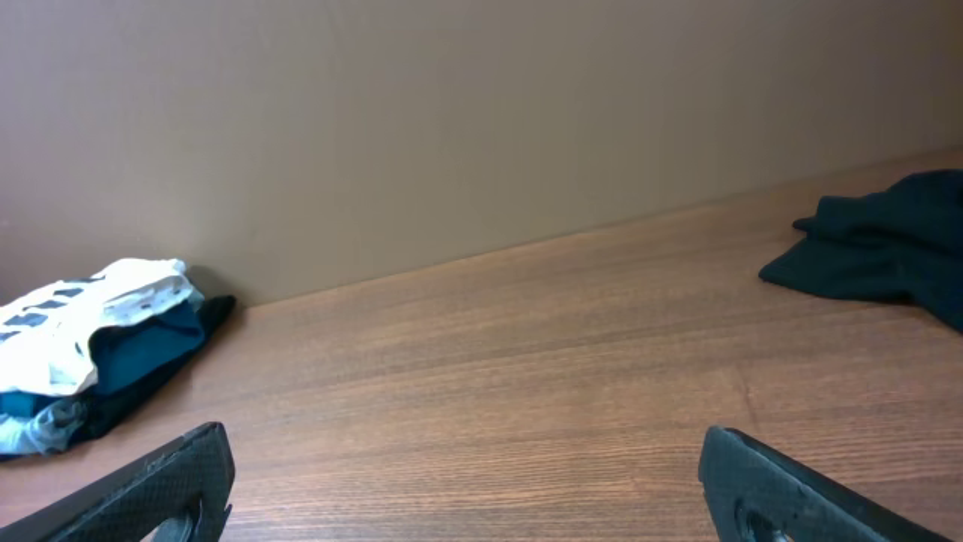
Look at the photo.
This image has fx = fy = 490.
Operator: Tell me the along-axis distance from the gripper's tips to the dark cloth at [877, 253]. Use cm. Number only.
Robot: 28.7
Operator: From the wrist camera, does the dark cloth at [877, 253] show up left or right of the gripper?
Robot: right
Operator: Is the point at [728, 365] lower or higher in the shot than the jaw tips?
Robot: higher
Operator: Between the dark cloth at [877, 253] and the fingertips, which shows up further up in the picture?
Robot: the dark cloth at [877, 253]
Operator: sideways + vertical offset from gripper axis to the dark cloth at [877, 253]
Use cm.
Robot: 31.8 to the right; 7.8 down
